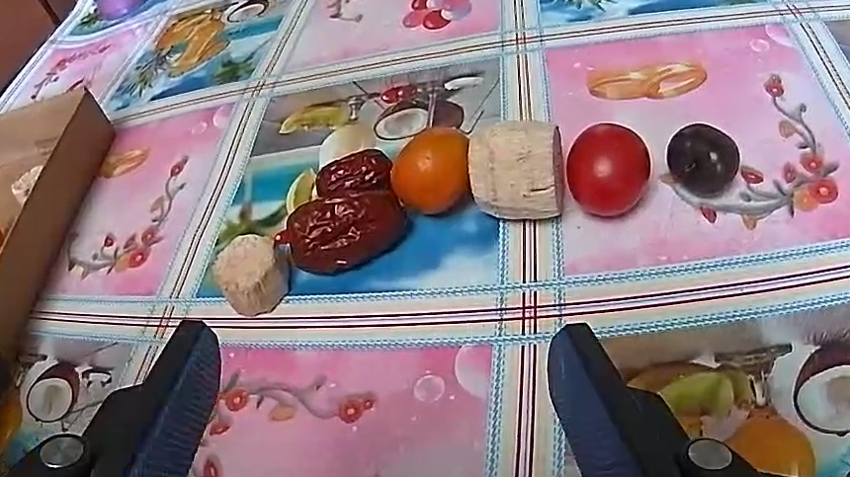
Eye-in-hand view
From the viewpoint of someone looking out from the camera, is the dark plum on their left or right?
right
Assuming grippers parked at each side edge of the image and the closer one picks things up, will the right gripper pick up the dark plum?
yes
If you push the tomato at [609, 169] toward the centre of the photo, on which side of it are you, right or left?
right
